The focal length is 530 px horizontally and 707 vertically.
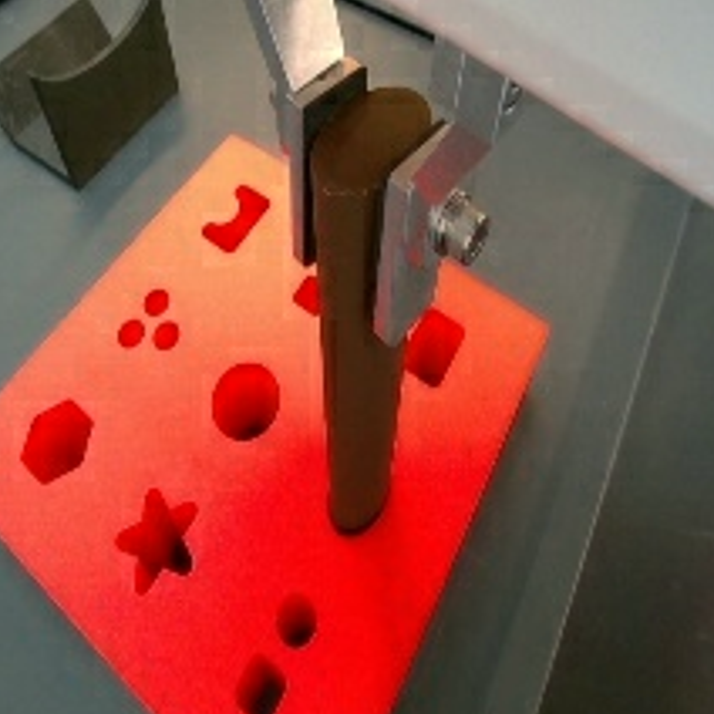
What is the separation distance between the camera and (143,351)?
0.915 ft

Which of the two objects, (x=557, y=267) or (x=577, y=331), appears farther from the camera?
(x=557, y=267)

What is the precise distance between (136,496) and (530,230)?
301 mm

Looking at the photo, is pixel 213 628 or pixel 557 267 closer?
pixel 213 628

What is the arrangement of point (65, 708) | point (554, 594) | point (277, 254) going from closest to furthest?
point (65, 708)
point (554, 594)
point (277, 254)

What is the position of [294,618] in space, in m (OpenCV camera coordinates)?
(-0.028, 0.088, 0.233)

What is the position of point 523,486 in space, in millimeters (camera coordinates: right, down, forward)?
(95, 56, 305)

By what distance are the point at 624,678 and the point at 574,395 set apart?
14.3cm

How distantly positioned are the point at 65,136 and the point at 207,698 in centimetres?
32.5

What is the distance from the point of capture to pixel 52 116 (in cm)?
36.6

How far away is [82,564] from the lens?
22.7cm

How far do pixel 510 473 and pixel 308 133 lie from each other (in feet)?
0.755

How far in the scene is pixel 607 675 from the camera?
0.740ft

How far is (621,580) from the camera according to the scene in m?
0.251

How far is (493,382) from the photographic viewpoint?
277mm

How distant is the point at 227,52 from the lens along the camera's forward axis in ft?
1.602

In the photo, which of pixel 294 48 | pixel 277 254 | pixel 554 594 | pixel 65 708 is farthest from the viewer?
pixel 277 254

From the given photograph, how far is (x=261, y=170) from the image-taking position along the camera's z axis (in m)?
0.345

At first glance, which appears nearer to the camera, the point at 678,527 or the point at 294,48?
the point at 294,48

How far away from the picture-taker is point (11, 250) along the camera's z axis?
0.375 metres

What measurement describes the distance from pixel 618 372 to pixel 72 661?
1.112 ft

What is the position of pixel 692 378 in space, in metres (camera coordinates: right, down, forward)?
(0.177, 0.009, 0.287)

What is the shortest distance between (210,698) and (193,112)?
0.366 metres
